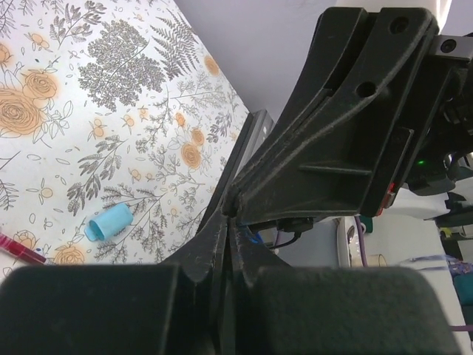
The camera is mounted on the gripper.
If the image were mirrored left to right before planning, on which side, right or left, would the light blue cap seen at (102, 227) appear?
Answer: right
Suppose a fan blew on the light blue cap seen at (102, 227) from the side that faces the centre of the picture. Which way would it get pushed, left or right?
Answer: left
